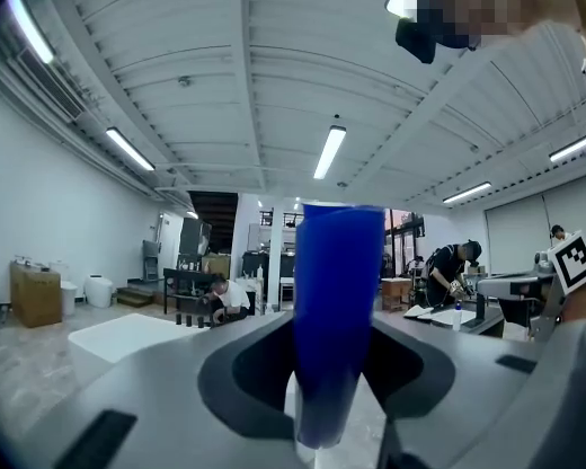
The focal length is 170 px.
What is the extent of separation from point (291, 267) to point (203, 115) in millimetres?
3112

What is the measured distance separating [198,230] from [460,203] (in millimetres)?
7136

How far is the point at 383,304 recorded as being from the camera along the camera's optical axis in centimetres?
361.1

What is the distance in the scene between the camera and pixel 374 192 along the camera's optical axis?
373.6cm

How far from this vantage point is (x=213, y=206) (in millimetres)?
4399

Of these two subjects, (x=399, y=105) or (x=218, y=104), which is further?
(x=218, y=104)

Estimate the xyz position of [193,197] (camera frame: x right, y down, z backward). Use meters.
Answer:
(-2.589, -0.920, -4.168)

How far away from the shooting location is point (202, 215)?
452.3 centimetres

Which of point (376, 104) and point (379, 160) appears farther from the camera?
point (379, 160)

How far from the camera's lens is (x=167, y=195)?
4.028 m

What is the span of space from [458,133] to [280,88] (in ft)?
7.866

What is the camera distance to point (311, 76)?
1304 millimetres

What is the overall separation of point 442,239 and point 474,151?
3536 millimetres

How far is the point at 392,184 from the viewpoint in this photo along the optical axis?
10.617ft

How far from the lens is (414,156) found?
2.210 m

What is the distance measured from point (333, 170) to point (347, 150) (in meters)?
0.661

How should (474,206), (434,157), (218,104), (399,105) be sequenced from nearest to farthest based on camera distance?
1. (399,105)
2. (218,104)
3. (434,157)
4. (474,206)

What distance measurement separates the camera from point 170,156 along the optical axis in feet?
8.738

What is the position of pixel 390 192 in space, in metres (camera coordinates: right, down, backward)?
(2.343, -1.041, -3.645)

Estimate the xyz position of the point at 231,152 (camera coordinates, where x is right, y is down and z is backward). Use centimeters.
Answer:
(-107.5, -137.2, -272.6)

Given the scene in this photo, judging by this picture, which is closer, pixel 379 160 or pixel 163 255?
pixel 379 160

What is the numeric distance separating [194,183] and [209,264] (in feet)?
6.080

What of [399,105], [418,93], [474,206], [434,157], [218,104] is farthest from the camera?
[474,206]
